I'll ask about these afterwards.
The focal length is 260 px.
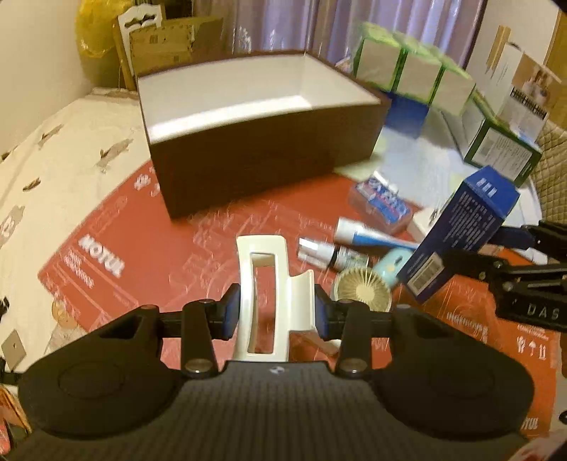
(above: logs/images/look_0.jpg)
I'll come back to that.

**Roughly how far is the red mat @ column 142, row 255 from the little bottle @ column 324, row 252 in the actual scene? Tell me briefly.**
Somewhere around 21.2 cm.

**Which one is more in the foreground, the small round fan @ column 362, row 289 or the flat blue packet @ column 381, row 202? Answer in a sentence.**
The small round fan sits closer.

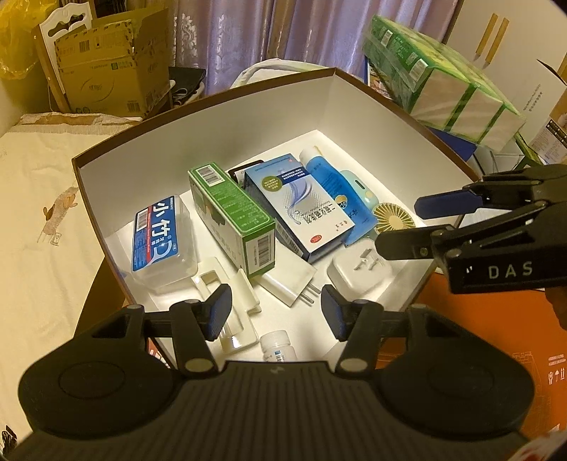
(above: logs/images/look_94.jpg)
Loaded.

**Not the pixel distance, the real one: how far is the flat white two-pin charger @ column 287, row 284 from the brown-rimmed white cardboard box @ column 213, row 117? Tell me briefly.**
Estimated: 17.9 cm.

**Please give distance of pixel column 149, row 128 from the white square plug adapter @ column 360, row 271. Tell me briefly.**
Approximately 23.3 cm.

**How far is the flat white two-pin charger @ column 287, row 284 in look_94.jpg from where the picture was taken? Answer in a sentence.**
The camera is 23.9 cm from the flat white two-pin charger @ column 287, row 284 in look_94.jpg.

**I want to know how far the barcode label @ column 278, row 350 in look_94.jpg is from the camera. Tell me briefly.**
About 21.1 cm from the camera.

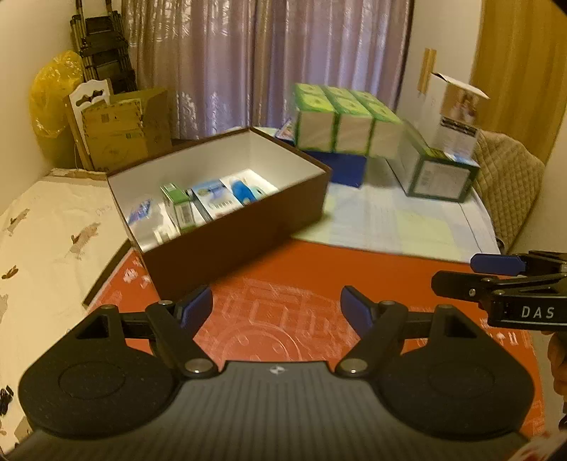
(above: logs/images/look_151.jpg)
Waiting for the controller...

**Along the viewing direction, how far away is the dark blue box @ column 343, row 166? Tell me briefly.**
About 59.7 cm.

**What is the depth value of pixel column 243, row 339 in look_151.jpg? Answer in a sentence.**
Its depth is about 32.7 cm.

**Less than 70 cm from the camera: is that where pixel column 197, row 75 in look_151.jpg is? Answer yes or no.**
no

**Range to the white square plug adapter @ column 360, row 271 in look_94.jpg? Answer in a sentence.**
That's 24.0 cm.

